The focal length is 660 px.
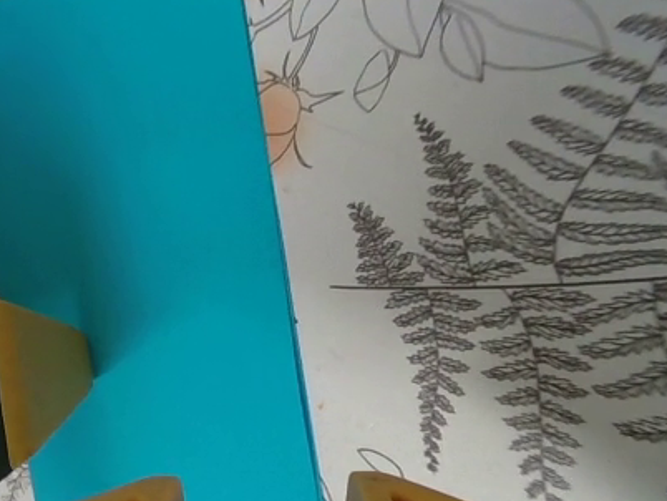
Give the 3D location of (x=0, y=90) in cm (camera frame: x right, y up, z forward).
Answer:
(-9.2, 4.4, 17.3)

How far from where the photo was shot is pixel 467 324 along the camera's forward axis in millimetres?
110

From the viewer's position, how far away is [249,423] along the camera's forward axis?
0.14 m

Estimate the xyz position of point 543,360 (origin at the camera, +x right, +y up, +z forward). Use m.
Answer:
(0.032, -0.017, 0.104)

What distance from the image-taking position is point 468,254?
0.11 metres

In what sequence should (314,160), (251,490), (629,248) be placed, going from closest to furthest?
1. (629,248)
2. (314,160)
3. (251,490)

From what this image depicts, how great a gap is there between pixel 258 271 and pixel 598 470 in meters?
0.07

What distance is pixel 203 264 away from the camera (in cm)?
14.1

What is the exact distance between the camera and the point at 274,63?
12.3cm

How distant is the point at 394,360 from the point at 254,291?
0.108 ft

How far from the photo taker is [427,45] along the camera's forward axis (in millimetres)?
107

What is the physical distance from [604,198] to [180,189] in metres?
0.09

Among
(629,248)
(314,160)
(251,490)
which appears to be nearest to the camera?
(629,248)

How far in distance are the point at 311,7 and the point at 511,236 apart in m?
0.05

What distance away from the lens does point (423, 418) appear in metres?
0.12

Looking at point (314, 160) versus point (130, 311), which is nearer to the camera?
point (314, 160)

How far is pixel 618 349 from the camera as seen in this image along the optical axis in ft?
0.32

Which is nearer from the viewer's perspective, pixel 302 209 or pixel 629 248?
pixel 629 248

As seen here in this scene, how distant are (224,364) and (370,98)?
6.5 centimetres

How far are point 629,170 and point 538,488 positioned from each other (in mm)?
52

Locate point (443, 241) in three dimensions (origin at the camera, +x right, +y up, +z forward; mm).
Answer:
(18, 1, 110)

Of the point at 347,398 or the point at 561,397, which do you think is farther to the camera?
the point at 347,398

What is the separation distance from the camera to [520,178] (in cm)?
10.2
